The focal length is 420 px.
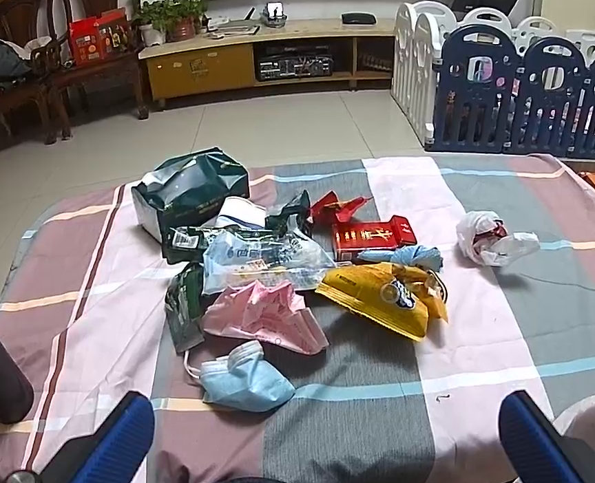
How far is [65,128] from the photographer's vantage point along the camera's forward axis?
90.96 inches

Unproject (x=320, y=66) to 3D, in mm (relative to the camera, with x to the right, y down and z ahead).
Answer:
(126, -1055, 2395)

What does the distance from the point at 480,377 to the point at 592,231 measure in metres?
0.377

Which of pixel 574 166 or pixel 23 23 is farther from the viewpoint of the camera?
pixel 23 23

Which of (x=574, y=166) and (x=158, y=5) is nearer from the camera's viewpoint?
(x=574, y=166)

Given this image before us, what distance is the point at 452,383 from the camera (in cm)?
38.8

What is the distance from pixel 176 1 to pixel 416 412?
2.553 m

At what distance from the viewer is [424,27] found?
1650mm

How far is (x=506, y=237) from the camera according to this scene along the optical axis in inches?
18.88

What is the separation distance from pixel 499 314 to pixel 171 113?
2362 mm

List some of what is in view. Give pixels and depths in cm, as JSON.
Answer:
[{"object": "bench", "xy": [548, 274], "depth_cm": 50.0}]

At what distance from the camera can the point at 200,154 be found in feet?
2.077

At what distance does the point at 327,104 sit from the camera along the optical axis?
7.651 ft

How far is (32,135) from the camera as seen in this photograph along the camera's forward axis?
8.198ft

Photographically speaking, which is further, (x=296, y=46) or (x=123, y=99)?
(x=123, y=99)

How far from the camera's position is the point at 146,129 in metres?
2.268

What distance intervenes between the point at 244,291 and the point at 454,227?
34.1cm

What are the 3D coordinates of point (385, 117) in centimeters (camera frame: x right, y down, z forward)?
(45.8, -66.5, 216.4)
